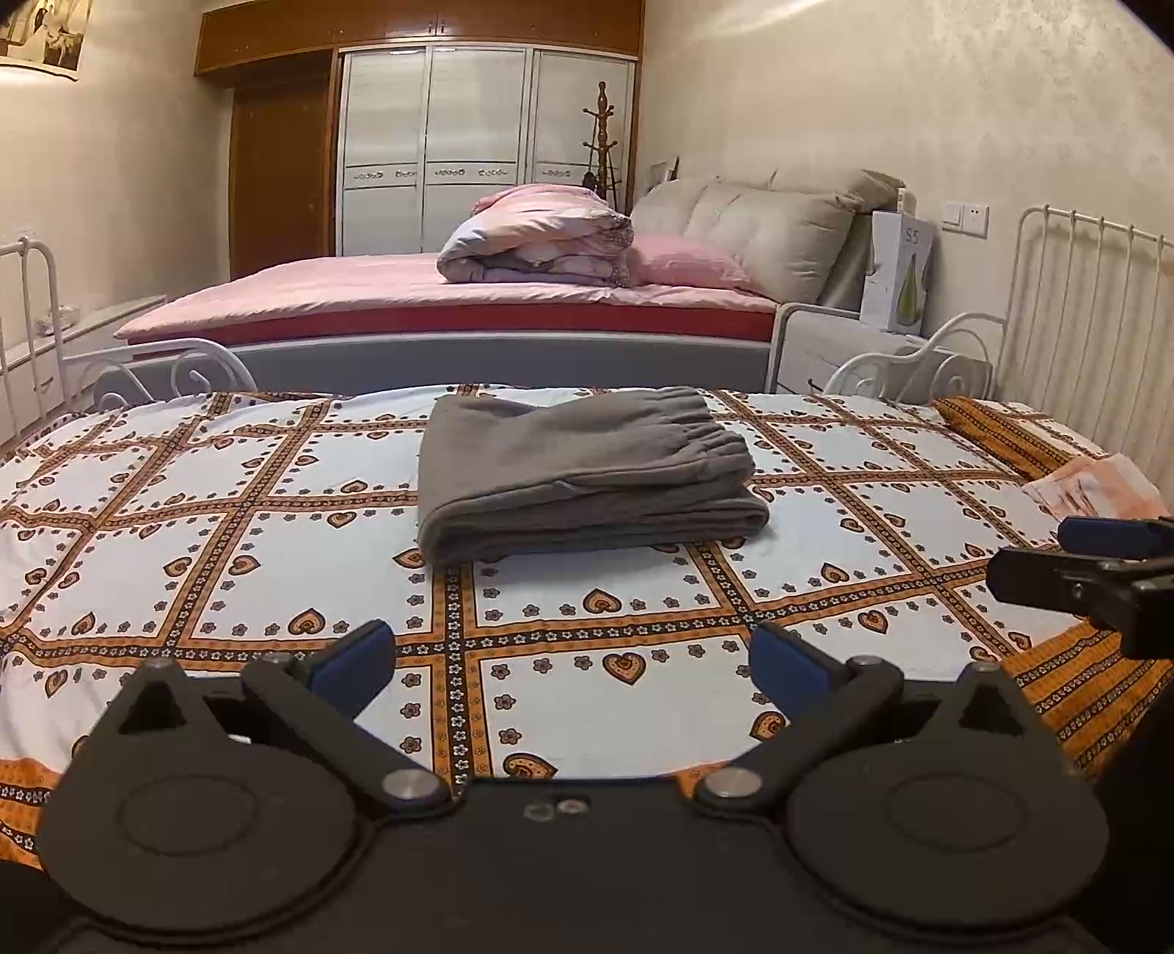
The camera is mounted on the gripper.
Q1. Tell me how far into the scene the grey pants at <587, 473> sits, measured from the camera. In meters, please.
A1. Approx. 0.393 meters

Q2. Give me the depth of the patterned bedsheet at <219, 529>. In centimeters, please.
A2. Approx. 40.4 centimeters

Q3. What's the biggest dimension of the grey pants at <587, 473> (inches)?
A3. Approx. 11.0 inches

